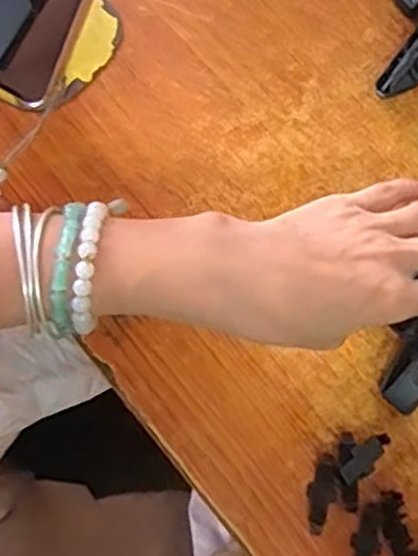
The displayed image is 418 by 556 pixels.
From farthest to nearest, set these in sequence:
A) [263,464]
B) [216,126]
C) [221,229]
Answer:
[216,126] → [263,464] → [221,229]

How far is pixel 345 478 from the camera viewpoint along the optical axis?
13.15 inches

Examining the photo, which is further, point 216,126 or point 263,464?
point 216,126

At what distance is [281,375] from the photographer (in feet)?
1.172

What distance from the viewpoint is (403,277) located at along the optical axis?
304mm

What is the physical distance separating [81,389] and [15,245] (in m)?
0.221

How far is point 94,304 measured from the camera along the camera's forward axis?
0.972 ft

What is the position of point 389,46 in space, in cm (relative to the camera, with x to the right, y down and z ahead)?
(11.7, -14.9, 40.9)

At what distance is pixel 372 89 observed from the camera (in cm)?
39.8

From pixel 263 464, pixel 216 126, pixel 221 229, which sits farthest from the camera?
pixel 216 126

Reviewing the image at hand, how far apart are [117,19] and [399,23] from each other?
0.594 feet

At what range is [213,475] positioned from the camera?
344 millimetres

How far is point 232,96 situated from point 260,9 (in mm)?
65

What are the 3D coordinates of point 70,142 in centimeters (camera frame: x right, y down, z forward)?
(-7.8, -7.8, 37.5)

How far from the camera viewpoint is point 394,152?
15.38 inches

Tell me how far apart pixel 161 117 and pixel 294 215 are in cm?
11.3

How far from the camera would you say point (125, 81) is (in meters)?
0.385

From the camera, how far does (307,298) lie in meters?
0.293

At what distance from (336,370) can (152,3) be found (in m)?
0.244

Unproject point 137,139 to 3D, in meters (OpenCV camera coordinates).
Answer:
(-0.041, -0.080, 0.378)

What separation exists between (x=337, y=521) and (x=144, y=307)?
0.148 meters

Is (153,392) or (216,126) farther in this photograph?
(216,126)
